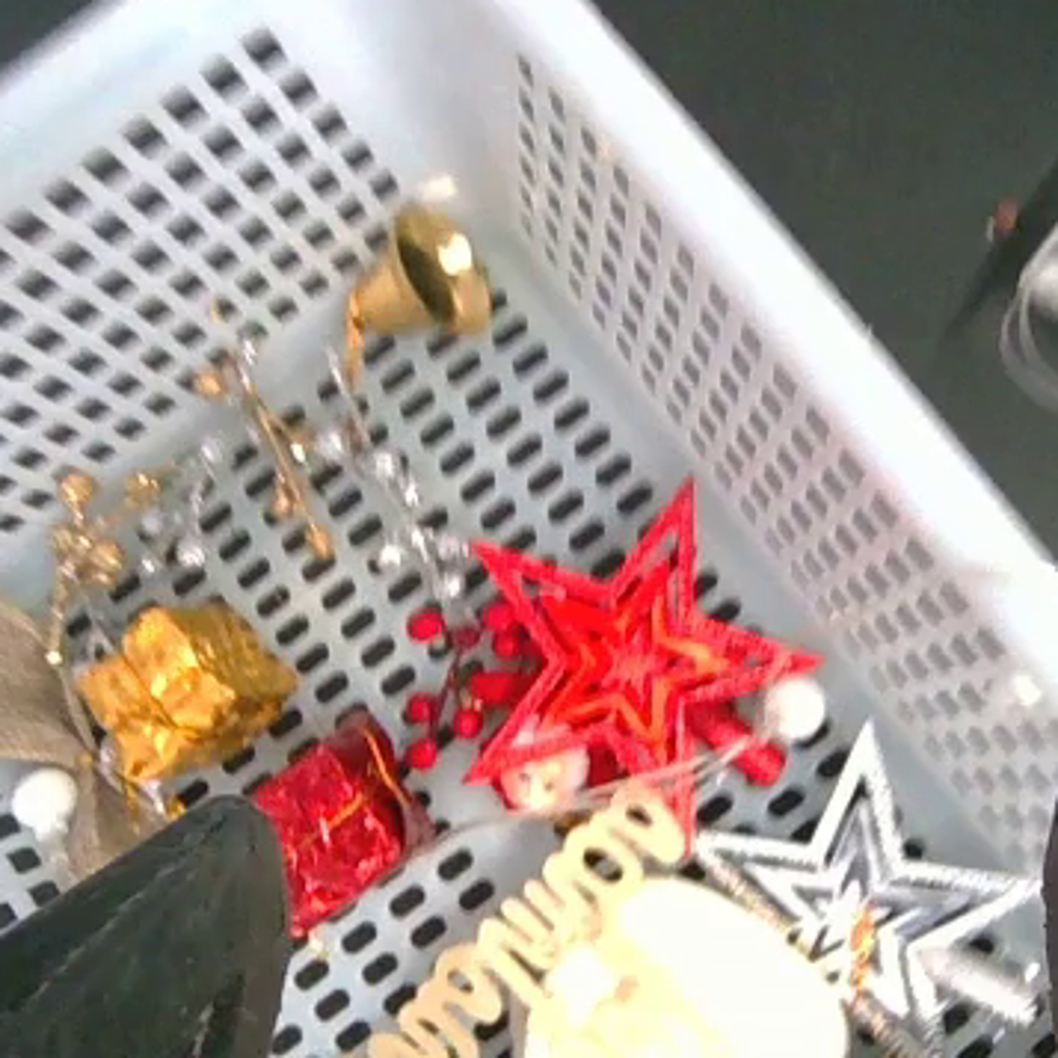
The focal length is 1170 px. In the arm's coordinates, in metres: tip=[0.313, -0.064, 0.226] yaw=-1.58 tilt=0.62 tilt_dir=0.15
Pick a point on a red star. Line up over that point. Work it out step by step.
Red star: pixel (617, 662)
Spot straight below the gripper: (764, 723)
Gap right in the picture ~ -0.035 m
Gap up in the picture ~ 0.015 m
Picture right, in the arm's axes = (cos(yaw), sin(yaw)) = (cos(-1.58), sin(-1.58)) = (-0.009, -1.000)
Picture up, in the arm's axes = (-sin(yaw), cos(yaw)) = (1.000, -0.009)
Move = gap right * picture right + gap up * picture up = -0.035 * (-0.009, -1.000) + 0.015 * (1.000, -0.009) = (0.015, 0.035) m
Goal = tip + move = (0.313, -0.064) + (0.015, 0.035) = (0.328, -0.029) m
Length of the move = sqrt(0.015**2 + 0.035**2) = 0.038 m
Already lined up (within 0.02 m)? 0.038 >= 0.02, so no
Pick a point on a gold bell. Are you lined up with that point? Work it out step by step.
Gold bell: pixel (425, 277)
Spot straight below the gripper: (764, 723)
Gap right in the picture ~ -0.088 m
Gap up in the picture ~ 0.115 m
Picture right, in the arm's axes = (cos(yaw), sin(yaw)) = (cos(-1.58), sin(-1.58)) = (-0.009, -1.000)
Picture up, in the arm's axes = (-sin(yaw), cos(yaw)) = (1.000, -0.009)
Move = gap right * picture right + gap up * picture up = -0.088 * (-0.009, -1.000) + 0.115 * (1.000, -0.009) = (0.116, 0.087) m
Goal = tip + move = (0.313, -0.064) + (0.116, 0.087) = (0.429, 0.023) m
Length of the move = sqrt(0.116**2 + 0.087**2) = 0.145 m
Lined up (within 0.02 m)? 0.145 >= 0.02, so no
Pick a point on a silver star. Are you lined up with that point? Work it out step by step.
Silver star: pixel (884, 869)
Spot straight below the gripper: (764, 723)
Gap right in the picture ~ 0.029 m
Gap up in the picture ~ -0.035 m
Picture right, in the arm's axes = (cos(yaw), sin(yaw)) = (cos(-1.58), sin(-1.58)) = (-0.009, -1.000)
Picture up, in the arm's axes = (-sin(yaw), cos(yaw)) = (1.000, -0.009)
Move = gap right * picture right + gap up * picture up = 0.029 * (-0.009, -1.000) + (-0.035) * (1.000, -0.009) = (-0.035, -0.029) m
Goal = tip + move = (0.313, -0.064) + (-0.035, -0.029) = (0.278, -0.093) m
Length of the move = sqrt((-0.035)**2 + (-0.029)**2) = 0.045 m
Lined up (within 0.02 m)? 0.045 >= 0.02, so no
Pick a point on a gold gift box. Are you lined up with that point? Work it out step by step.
Gold gift box: pixel (188, 677)
Spot straight below the gripper: (764, 723)
Gap right in the picture ~ -0.136 m
Gap up in the picture ~ 0.011 m
Picture right, in the arm's axes = (cos(yaw), sin(yaw)) = (cos(-1.58), sin(-1.58)) = (-0.009, -1.000)
Picture up, in the arm's axes = (-sin(yaw), cos(yaw)) = (1.000, -0.009)
Move = gap right * picture right + gap up * picture up = -0.136 * (-0.009, -1.000) + 0.011 * (1.000, -0.009) = (0.012, 0.136) m
Goal = tip + move = (0.313, -0.064) + (0.012, 0.136) = (0.325, 0.072) m
Length of the move = sqrt(0.012**2 + 0.136**2) = 0.137 m
Lined up (within 0.02 m)? 0.137 >= 0.02, so no
